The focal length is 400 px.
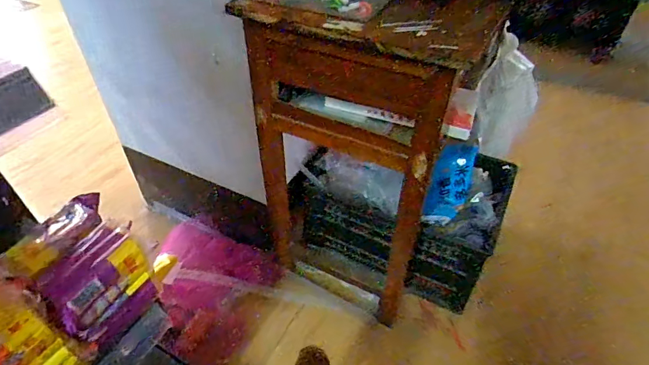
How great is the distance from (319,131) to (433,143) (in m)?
0.224

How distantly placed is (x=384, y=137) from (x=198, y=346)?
2.423 feet

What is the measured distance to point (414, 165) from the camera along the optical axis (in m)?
0.671

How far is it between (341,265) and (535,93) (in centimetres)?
65.9

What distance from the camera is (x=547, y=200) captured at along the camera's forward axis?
75.7 centimetres

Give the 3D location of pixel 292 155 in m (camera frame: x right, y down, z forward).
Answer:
(-0.084, -0.069, 1.029)

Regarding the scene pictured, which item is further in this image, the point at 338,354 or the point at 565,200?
the point at 338,354

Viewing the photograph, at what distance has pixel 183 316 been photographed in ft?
3.391

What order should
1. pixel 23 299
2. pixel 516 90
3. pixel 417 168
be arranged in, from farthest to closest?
1. pixel 516 90
2. pixel 417 168
3. pixel 23 299

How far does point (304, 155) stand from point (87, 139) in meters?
0.931

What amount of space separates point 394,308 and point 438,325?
0.119 metres

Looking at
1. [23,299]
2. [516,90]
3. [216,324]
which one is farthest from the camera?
[216,324]

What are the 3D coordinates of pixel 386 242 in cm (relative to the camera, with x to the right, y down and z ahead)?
(16.0, 15.6, 103.2)

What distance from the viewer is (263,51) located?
669 mm

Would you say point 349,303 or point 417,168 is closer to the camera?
point 417,168

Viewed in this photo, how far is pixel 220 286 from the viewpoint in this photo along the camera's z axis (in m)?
1.081

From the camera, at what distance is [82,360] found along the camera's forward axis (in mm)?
494

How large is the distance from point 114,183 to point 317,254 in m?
0.902

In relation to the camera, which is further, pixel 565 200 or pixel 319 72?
pixel 565 200

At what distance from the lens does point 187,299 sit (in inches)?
41.30

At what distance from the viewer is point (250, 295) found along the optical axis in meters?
1.099

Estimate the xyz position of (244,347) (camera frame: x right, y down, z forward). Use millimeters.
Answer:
(-213, 442, 1060)

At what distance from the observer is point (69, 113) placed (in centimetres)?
141.5
